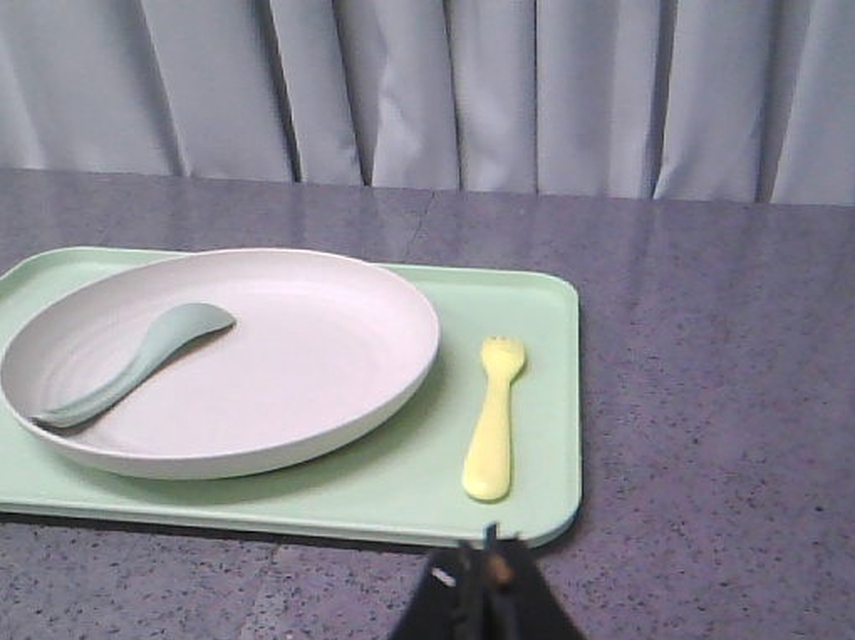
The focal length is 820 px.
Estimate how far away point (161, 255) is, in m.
0.589
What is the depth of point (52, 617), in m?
0.322
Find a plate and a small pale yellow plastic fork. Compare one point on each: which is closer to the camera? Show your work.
Plate: at (329, 347), depth ~ 48.5 cm
Small pale yellow plastic fork: at (487, 469), depth ~ 38.6 cm
Compare the depths: 38.6 < 48.5
Answer: small pale yellow plastic fork
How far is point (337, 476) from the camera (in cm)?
39.0
